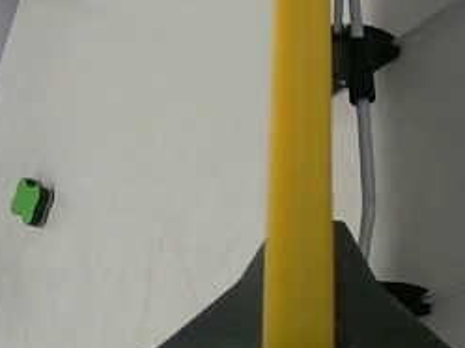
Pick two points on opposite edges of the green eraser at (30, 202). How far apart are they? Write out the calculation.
Real size ≈ 4.5 cm
Opposite edges: (24, 223), (38, 181)
Size in the image = √((38 − 24)² + (223 − 181)²) = 44 px
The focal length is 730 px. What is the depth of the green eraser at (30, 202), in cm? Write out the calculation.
Depth = focal length × real size ÷ size in the image = 730 × 4.5 ÷ 44 = 74.7 cm
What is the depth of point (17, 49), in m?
1.014
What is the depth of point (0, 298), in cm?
77.7
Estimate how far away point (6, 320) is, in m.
0.745
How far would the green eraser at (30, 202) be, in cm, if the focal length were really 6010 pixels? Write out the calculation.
Depth = focal length × real size ÷ size in the image = 6010 × 4.5 ÷ 44 = 614.7 cm
